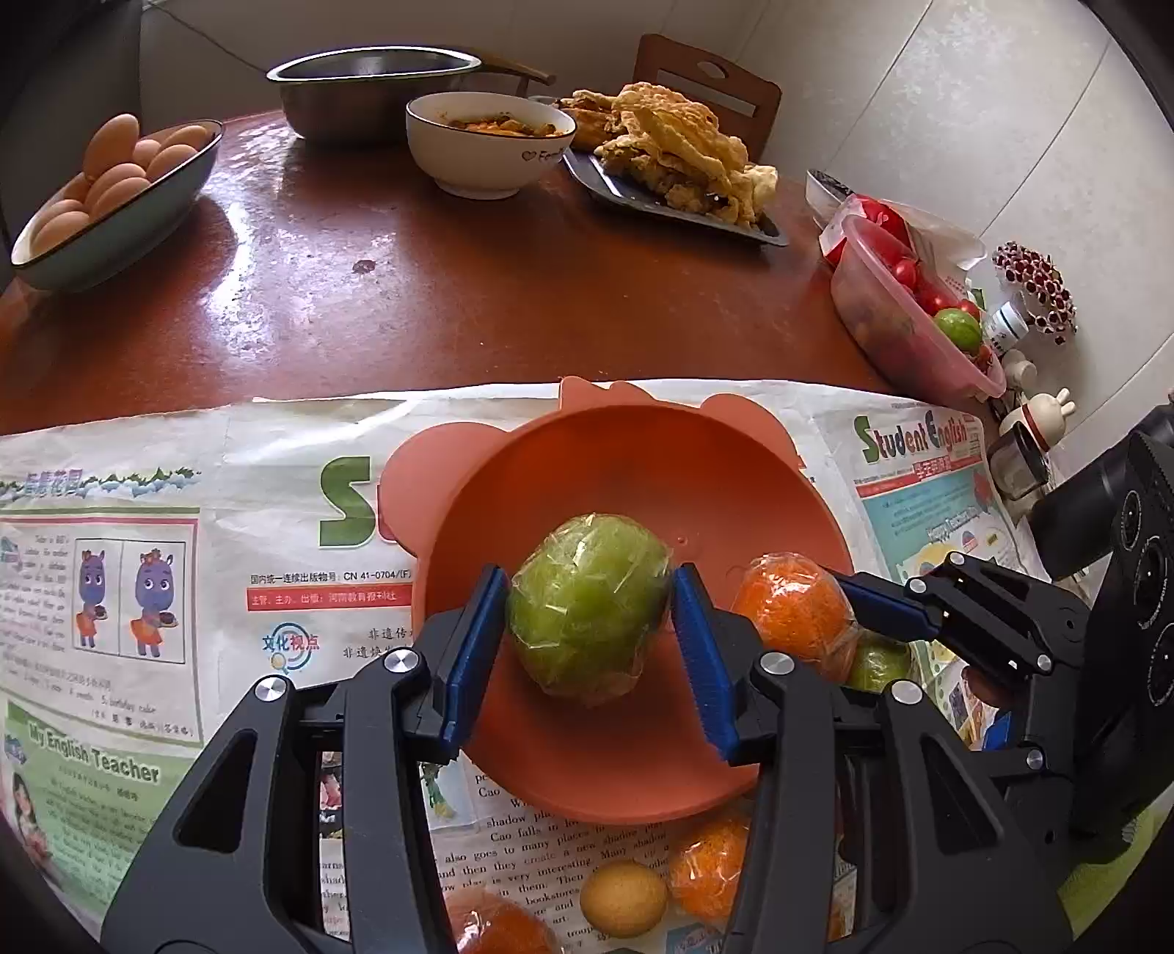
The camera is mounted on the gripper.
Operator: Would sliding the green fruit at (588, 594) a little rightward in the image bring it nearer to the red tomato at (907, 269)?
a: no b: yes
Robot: b
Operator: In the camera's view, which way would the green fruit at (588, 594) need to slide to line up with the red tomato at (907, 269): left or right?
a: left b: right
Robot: b
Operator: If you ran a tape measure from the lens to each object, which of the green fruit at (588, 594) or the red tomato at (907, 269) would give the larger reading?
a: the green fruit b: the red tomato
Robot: b
